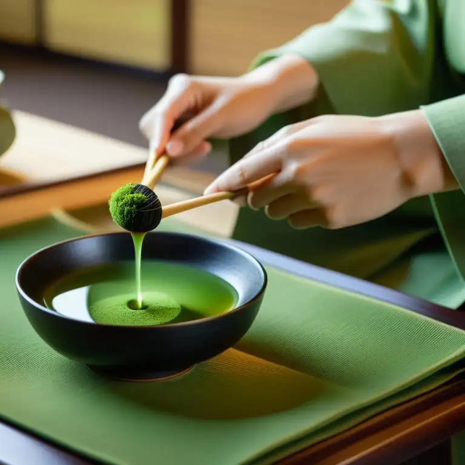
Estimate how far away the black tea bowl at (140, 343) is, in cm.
84.8
